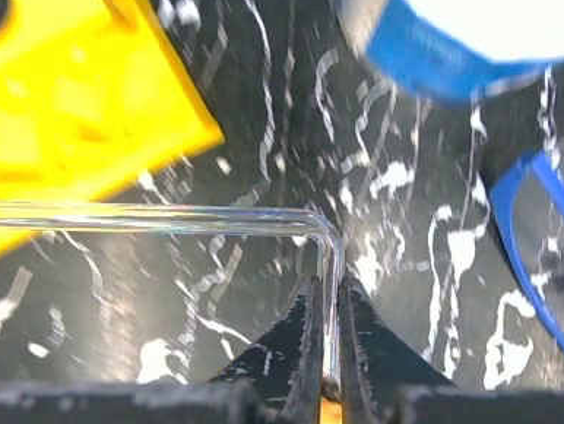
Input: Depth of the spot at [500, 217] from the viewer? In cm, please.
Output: Roughly 25.9 cm
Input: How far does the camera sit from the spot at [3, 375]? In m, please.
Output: Roughly 0.288 m
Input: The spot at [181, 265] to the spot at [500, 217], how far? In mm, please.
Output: Roughly 153 mm
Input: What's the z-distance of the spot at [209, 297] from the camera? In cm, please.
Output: Roughly 28.1 cm
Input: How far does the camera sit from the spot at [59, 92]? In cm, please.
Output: Roughly 26.5 cm
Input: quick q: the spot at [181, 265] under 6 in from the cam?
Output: No
